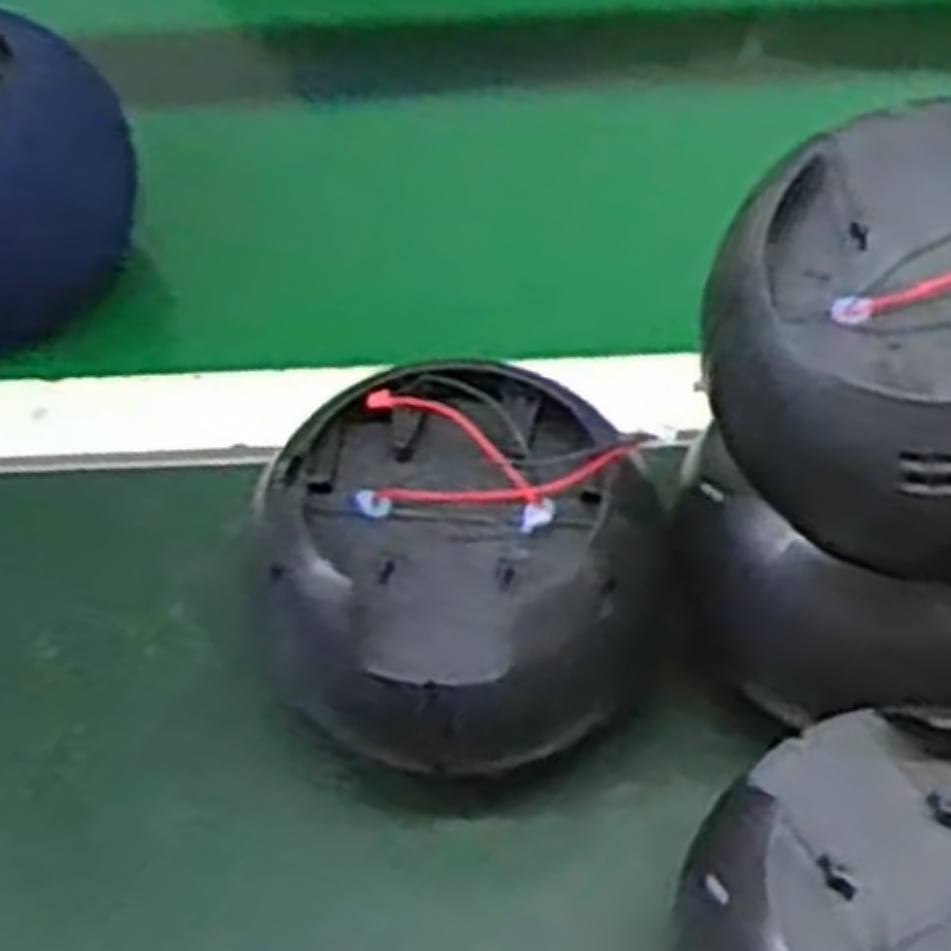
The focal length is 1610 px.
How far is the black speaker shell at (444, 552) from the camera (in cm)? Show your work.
Endpoints: (248, 560), (667, 560)
Real span ≈ 13.3 cm
Span in pixels = 667 − 248 = 419 px
Depth = focal length × real span / span in pixels = 1610 × 13.3 / 419 = 51.1 cm
